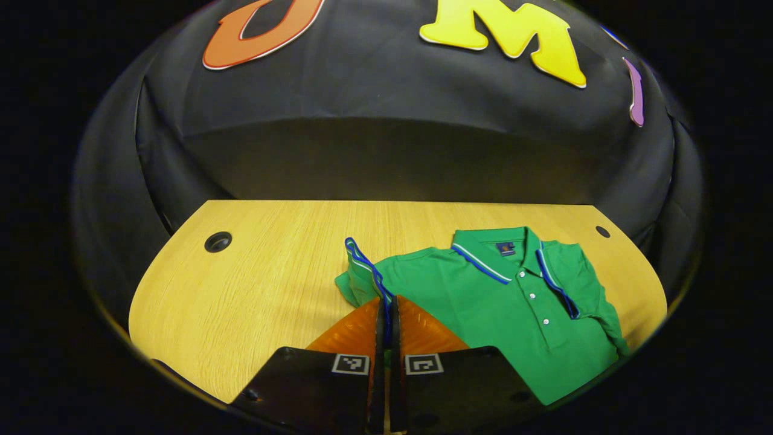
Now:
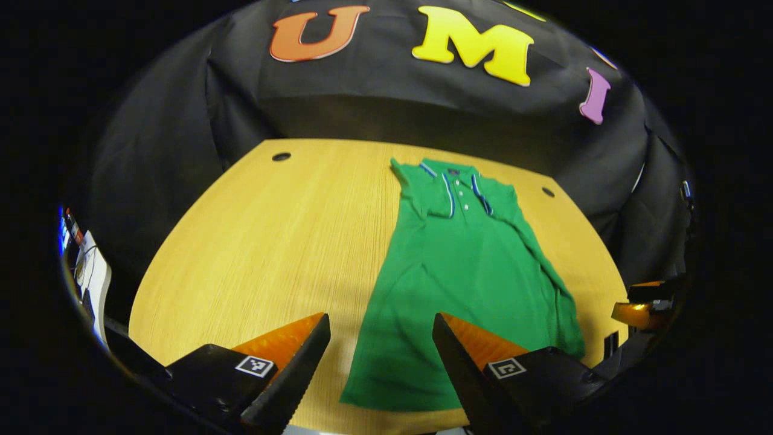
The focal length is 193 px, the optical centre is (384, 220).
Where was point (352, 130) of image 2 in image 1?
[328, 184]
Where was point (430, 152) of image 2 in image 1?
[456, 212]
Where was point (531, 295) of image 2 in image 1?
out of view
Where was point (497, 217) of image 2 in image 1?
[581, 317]
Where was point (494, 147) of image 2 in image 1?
[540, 188]
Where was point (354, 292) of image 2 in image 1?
out of view
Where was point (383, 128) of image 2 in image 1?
[382, 176]
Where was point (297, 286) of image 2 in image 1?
out of view
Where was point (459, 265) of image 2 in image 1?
out of view
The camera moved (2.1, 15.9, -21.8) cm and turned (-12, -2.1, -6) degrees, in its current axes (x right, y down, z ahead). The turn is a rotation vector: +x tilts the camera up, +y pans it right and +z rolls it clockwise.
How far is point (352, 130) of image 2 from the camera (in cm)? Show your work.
In image 1: (328, 184)
Lens distortion: too large to triangulate
Depth by eye ≈ 51.4 cm
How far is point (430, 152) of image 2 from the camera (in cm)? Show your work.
In image 1: (456, 212)
Lens distortion: too large to triangulate
Depth by eye ≈ 54.1 cm
